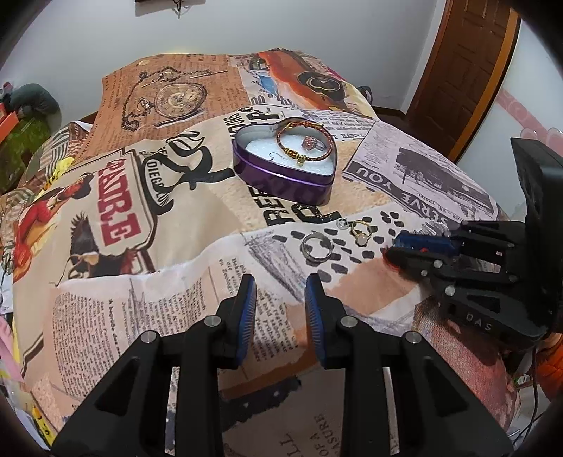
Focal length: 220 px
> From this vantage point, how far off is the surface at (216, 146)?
Around 21.2 cm
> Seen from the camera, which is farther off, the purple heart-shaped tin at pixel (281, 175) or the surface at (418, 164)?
The surface at (418, 164)
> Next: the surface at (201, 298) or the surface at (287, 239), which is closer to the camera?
The surface at (201, 298)
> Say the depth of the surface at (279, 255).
Around 14.3 cm
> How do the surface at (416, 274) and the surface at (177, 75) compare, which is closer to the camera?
The surface at (416, 274)
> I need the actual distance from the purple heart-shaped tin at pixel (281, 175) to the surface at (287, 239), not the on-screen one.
Around 5.4 cm
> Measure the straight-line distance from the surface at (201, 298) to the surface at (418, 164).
Around 30.0 cm
